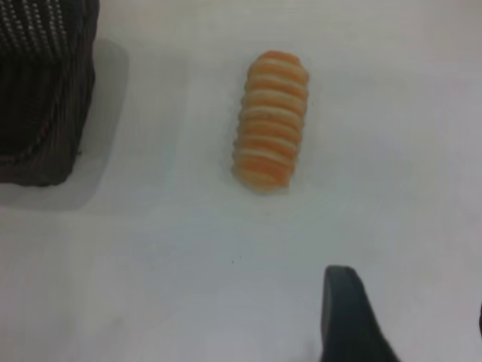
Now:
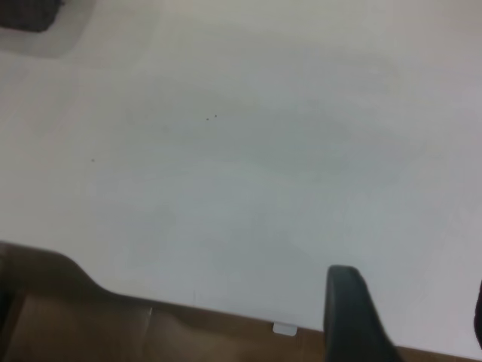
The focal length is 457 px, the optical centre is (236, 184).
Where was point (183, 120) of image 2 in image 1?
[207, 264]
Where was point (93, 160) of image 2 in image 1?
[118, 319]
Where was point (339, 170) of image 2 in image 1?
[380, 307]
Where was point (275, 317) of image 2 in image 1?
out of view
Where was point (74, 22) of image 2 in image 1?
[92, 171]
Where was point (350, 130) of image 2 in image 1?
[386, 258]
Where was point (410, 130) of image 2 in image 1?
[453, 253]
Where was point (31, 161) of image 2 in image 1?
[56, 327]
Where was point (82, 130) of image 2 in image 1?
[105, 287]
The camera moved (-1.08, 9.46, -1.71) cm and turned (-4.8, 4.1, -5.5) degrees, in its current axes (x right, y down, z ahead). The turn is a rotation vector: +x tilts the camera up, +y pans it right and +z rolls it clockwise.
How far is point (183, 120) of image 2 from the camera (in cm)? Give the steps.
In image 1: (207, 264)
Lens distortion: small
Corrected for the turn = (207, 264) rotated by (4.8, -4.1, 5.5) degrees = (169, 221)
Shift in y = 221 − 120 = 101 px
Pixels from centre = 221 − 184 = 37 px
Depth = (focal length × move down − pixels from centre × move ahead) / shift = (457 × 9.46 − 37 × (-1.71)) / 101 = (4323.22 − (-63.27)) / 101 = 4386.49 / 101 = 43.4 cm
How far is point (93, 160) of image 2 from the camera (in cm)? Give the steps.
In image 1: (118, 319)
Lens distortion: small
Corrected for the turn = (118, 319) rotated by (4.8, -4.1, 5.5) degrees = (74, 267)
Shift in y = 267 − 160 = 107 px
Pixels from centre = 267 − 184 = 83 px
Depth = (focal length × move down − pixels from centre × move ahead) / shift = (457 × 9.46 − 83 × (-1.71)) / 107 = (4323.22 − (-141.93)) / 107 = 4465.15 / 107 = 41.7 cm
